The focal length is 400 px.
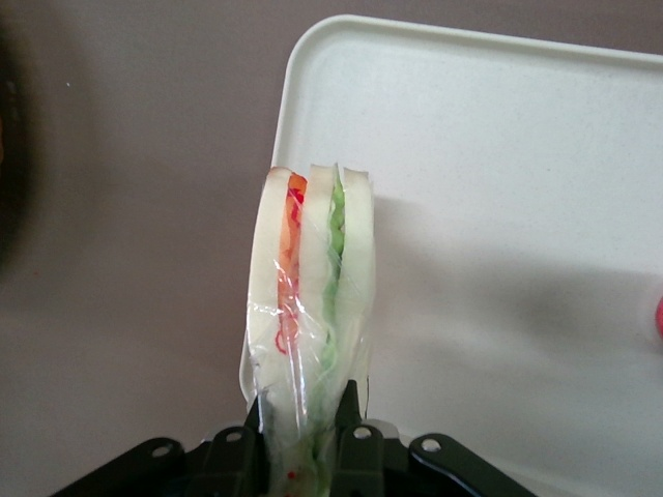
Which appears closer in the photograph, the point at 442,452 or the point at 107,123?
the point at 442,452

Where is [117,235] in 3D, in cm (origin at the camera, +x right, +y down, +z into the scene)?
(-16.2, -1.4, 29.9)

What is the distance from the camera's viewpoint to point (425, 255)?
241mm

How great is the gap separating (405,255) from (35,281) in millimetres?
303

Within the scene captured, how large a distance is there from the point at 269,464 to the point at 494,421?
175mm

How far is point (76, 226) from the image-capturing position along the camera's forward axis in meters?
0.308

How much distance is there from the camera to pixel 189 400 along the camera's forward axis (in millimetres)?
310

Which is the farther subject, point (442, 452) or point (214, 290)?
point (214, 290)

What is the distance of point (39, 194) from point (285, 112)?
0.216 m

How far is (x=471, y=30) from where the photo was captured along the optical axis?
0.215m

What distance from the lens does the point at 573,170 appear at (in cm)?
21.3

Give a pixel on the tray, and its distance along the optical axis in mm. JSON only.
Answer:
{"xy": [496, 135], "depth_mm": 219}

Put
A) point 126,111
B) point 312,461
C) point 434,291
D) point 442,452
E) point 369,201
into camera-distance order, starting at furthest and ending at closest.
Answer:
point 126,111 → point 434,291 → point 369,201 → point 312,461 → point 442,452

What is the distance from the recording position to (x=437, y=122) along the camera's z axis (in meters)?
0.226

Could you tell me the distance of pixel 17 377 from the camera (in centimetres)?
35.7

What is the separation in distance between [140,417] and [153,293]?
11.1 centimetres

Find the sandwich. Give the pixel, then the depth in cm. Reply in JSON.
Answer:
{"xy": [308, 312], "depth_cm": 14.5}

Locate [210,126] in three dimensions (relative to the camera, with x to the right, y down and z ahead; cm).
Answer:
(-8.2, -8.4, 26.4)

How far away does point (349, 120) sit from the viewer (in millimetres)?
238
